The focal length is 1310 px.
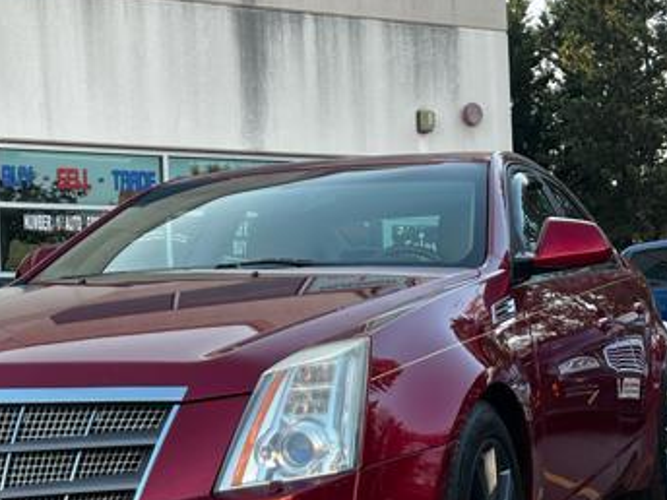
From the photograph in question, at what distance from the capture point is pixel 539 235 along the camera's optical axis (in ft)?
13.9

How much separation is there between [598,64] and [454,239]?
107ft

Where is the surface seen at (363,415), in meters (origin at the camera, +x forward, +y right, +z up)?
(2.83, 0.06, -0.36)

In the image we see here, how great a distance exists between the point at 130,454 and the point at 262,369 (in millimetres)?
332

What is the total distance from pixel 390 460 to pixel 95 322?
2.70 ft

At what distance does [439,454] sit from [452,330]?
0.41m

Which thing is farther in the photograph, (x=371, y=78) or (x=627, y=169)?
(x=627, y=169)

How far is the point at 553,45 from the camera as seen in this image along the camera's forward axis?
125ft

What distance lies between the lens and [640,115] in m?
34.8

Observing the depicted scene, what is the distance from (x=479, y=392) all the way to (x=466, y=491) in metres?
0.27

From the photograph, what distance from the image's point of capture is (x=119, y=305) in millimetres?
3414

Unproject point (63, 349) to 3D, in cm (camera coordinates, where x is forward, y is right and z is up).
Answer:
(291, -61, -22)

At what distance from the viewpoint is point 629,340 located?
16.7 feet

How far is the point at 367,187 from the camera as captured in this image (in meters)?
4.37

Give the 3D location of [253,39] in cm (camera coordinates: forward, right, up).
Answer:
(1455, -89, 233)

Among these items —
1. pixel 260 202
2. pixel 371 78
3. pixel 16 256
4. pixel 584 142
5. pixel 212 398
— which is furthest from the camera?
pixel 584 142

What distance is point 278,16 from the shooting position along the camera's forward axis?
48.5ft

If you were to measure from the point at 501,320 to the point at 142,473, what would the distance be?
1.36m

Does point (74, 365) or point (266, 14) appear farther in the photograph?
point (266, 14)

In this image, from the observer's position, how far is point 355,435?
9.19ft

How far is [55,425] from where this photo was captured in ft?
8.97

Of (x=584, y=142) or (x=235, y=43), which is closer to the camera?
(x=235, y=43)

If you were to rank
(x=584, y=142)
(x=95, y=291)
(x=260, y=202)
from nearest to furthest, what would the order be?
(x=95, y=291)
(x=260, y=202)
(x=584, y=142)
